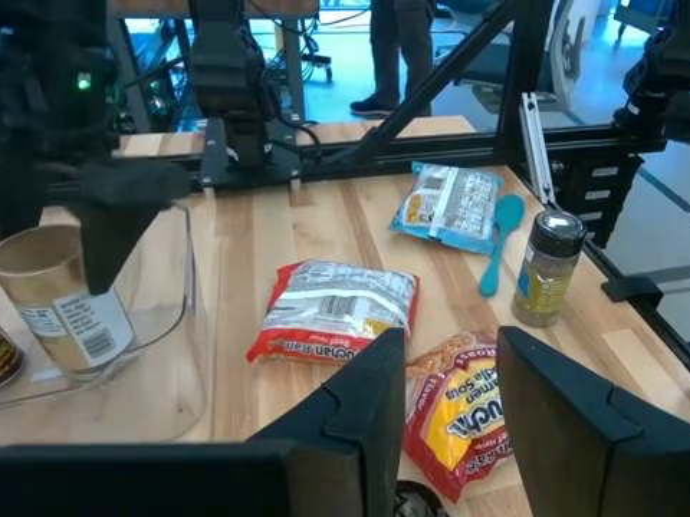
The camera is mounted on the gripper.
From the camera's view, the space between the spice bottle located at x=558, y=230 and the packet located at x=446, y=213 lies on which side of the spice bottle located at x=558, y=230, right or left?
Left.
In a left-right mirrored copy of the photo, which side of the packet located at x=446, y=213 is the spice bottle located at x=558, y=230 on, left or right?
Left.
